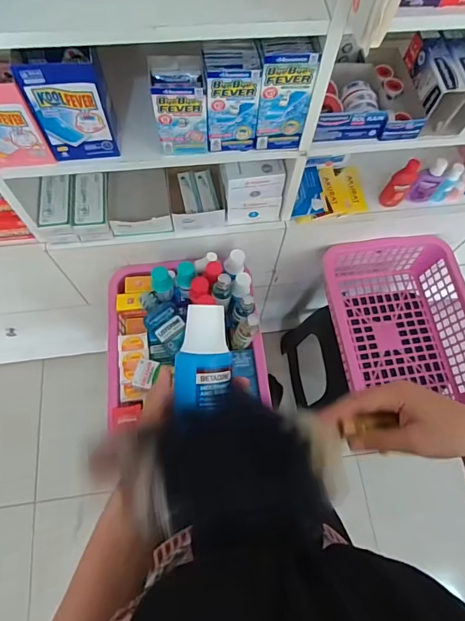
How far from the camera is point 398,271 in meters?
1.061

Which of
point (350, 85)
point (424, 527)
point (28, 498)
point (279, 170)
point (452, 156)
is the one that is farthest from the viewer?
point (28, 498)

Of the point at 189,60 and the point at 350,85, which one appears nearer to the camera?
the point at 189,60

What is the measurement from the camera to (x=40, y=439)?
1.349 meters

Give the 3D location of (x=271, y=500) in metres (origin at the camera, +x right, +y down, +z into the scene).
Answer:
(0.043, 0.206, 0.467)

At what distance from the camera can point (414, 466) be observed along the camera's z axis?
527 mm

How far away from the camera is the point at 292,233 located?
0.881 metres

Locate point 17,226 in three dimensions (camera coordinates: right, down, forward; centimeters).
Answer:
(-41.6, -16.3, 80.2)

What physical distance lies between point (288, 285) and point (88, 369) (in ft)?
2.567

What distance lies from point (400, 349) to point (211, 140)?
2.244 feet

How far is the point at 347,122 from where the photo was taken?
2.067ft

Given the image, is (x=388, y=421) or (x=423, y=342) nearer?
(x=388, y=421)

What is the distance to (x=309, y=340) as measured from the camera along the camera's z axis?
125.3 cm

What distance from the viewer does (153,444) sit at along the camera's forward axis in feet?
0.983

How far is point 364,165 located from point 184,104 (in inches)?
20.25

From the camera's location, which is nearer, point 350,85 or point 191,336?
point 191,336

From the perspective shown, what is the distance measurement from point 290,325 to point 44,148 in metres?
1.048

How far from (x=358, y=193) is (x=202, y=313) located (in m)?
0.647

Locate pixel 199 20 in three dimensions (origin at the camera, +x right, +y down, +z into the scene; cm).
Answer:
(-4.6, -41.0, 55.8)

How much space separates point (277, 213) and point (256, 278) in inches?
12.91

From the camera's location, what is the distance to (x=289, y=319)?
149.4 cm

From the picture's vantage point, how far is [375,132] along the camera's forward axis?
659 millimetres

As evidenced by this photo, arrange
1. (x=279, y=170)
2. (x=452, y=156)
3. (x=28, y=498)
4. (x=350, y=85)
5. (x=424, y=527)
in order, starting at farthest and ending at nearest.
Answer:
1. (x=28, y=498)
2. (x=452, y=156)
3. (x=279, y=170)
4. (x=350, y=85)
5. (x=424, y=527)
